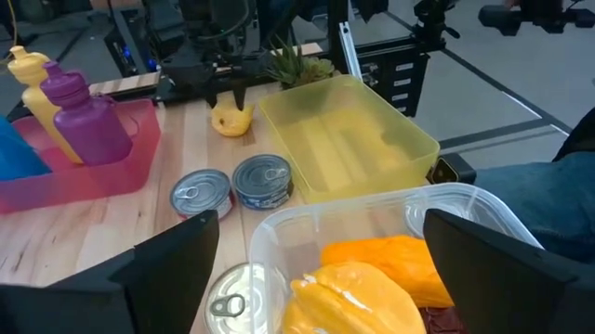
Q1. If the purple bottle seen at (x=87, y=123) were slid sideways to the farther side edge of the photo, which edge would it reach, left or right?
A1. right

Q2. Which side edge of the image is the purple bottle seen at (x=87, y=123) close to, right or left?
A2. left

